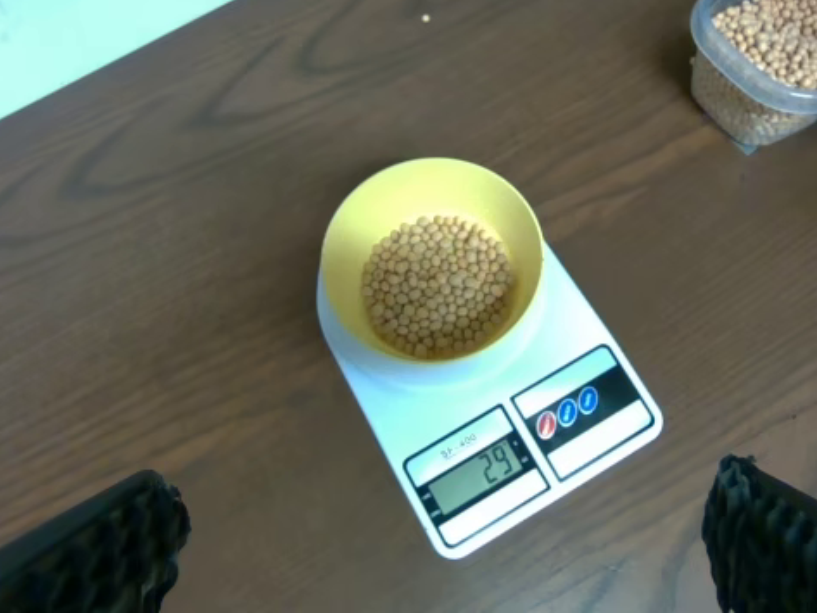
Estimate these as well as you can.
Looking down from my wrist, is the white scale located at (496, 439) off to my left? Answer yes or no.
No.
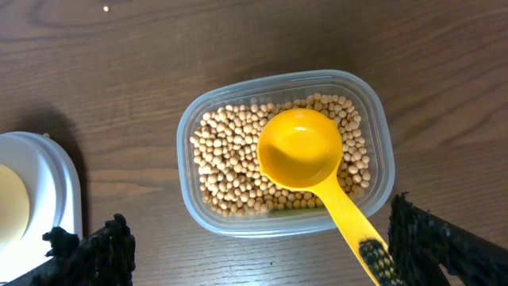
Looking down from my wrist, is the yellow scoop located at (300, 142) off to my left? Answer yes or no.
No.
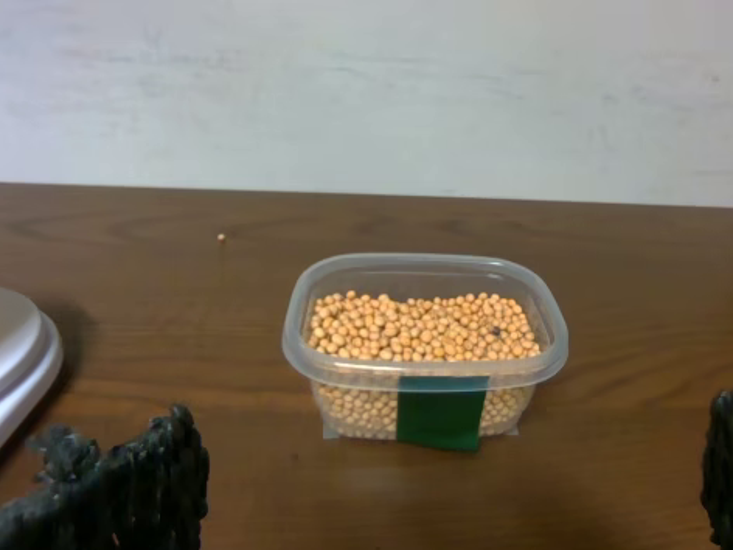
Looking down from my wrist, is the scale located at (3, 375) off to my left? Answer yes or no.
Yes.
